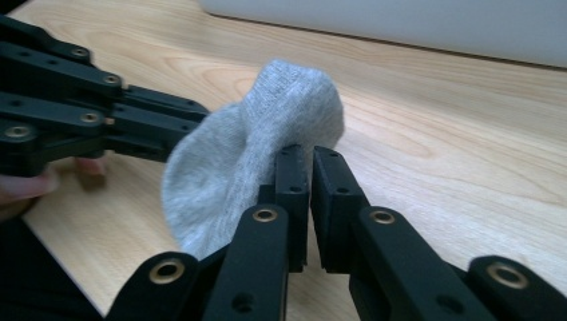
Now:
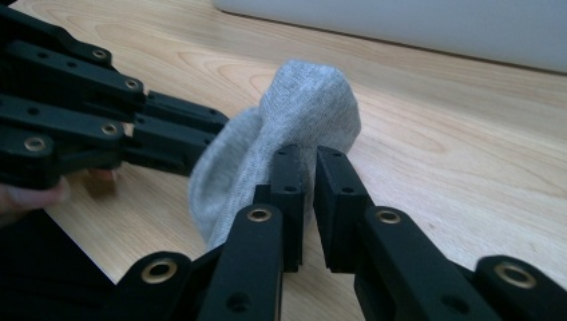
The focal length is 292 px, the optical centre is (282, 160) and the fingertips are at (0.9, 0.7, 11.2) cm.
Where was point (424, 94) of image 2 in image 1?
[412, 94]
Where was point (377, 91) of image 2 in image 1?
[364, 93]
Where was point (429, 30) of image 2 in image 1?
[418, 26]
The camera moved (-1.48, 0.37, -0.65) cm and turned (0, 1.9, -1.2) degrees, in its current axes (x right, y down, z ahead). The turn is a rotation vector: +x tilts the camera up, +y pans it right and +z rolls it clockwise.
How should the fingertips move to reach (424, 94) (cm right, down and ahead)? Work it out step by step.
In image 1: (412, 94)
Lens distortion: small
Corrected for the turn = (412, 94) rotated by (0, -1.9, 1.2) degrees = (402, 98)
Disparity in x = 402 − 424 = -22 px
Pixels from centre = 402 − 282 = 120 px
Depth = (focal length × move right − pixels from centre × move ahead) ÷ disparity = (292 × (-1.48) − 120 × (-0.65)) ÷ (-22) = (-432.16 − (-78)) ÷ (-22) = -354.16 ÷ (-22) = 16.1 cm
Right of the camera = (x − centre x) × depth ÷ focal length = (424 − 282) × 16.1 ÷ 292 = 7.8 cm
Down from the camera = (y − centre y) × depth ÷ focal length = (94 − 160) × 16.1 ÷ 292 = -3.6 cm
From the fingertips = (right, down, depth) − fingertips = (7.8, -3.6, 16.1) − (0.9, 0.7, 11.2) = (6.9, -4.3, 4.9) cm
Between the fingers? no
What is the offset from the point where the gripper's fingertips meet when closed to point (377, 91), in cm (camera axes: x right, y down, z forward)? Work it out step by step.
In image 1: (364, 93)
Lens distortion: small
Corrected for the turn = (364, 93) rotated by (0, -1.9, 1.2) degrees = (355, 95)
Disparity in x = 355 − 377 = -22 px
Pixels from centre = 355 − 282 = 73 px
Depth = (focal length × move right − pixels from centre × move ahead) ÷ disparity = (292 × (-1.48) − 73 × (-0.65)) ÷ (-22) = (-432.16 − (-47.45)) ÷ (-22) = -384.71 ÷ (-22) = 17.5 cm
Right of the camera = (x − centre x) × depth ÷ focal length = (377 − 282) × 17.5 ÷ 292 = 5.7 cm
Down from the camera = (y − centre y) × depth ÷ focal length = (91 − 160) × 17.5 ÷ 292 = -4.1 cm
From the fingertips = (right, down, depth) − fingertips = (5.7, -4.1, 17.5) − (0.9, 0.7, 11.2) = (4.8, -4.8, 6.3) cm
Between the fingers? no
